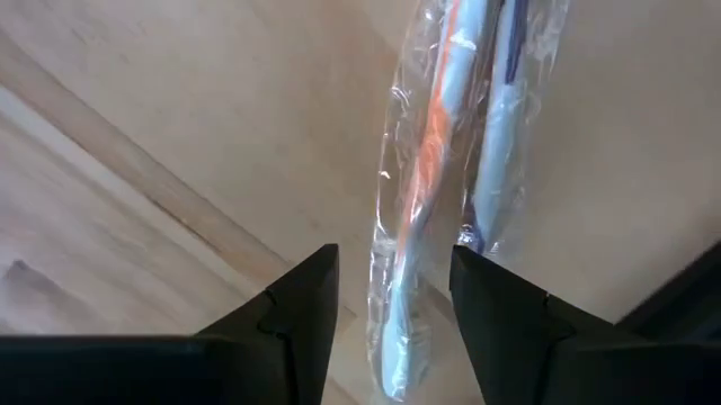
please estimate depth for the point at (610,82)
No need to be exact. 13 centimetres
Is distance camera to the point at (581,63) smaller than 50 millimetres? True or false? False
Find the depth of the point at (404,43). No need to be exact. 11 centimetres
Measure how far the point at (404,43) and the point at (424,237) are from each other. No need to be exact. 6 centimetres
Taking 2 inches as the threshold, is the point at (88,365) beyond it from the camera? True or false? False
